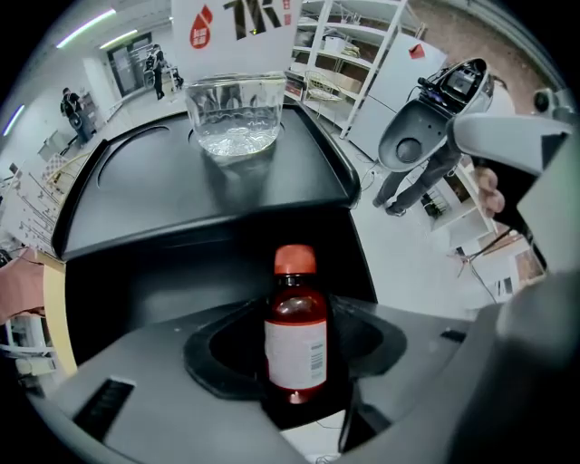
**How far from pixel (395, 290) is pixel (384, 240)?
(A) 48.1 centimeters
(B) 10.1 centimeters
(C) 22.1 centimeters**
(A)

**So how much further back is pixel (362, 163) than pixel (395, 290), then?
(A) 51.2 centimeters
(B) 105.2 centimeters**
(A)

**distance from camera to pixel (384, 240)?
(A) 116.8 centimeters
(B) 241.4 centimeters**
(A)

